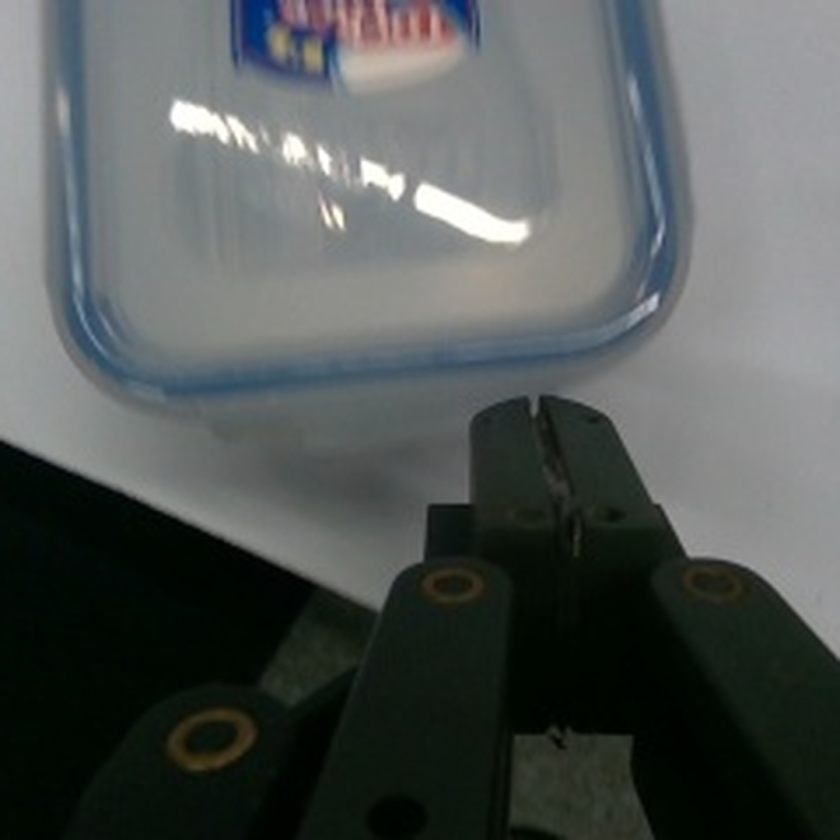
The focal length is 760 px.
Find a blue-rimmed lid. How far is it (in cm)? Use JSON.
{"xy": [372, 190], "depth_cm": 17.3}
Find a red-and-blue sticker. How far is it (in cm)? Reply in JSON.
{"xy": [355, 43], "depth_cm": 17.6}
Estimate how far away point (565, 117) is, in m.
0.175
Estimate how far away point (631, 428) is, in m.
0.175
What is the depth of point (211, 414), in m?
0.167
